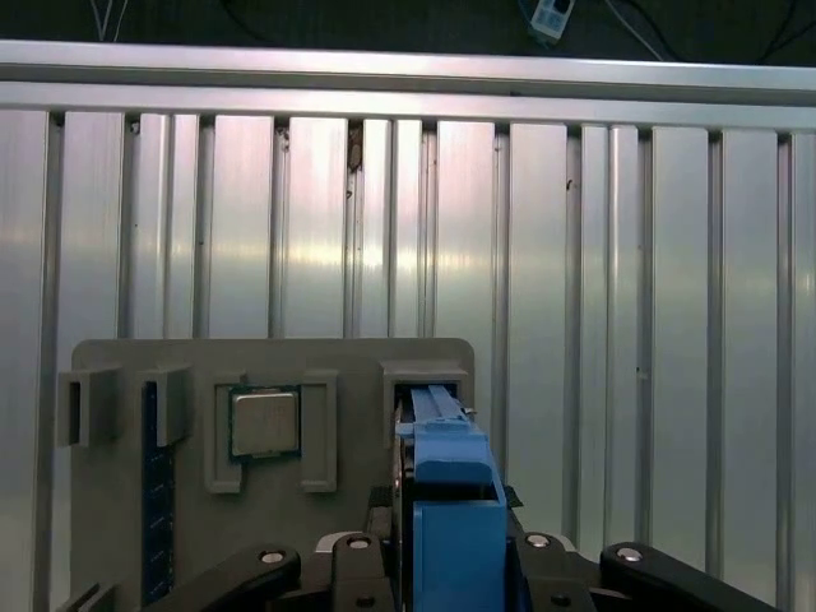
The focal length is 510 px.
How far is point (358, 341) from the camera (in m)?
0.262
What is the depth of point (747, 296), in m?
0.278
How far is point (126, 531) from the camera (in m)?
0.255
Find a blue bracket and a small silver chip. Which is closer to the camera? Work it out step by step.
Blue bracket: pixel (460, 534), depth ≈ 11.0 cm
Small silver chip: pixel (264, 413), depth ≈ 25.1 cm
Comparison: 11.0 < 25.1
Answer: blue bracket
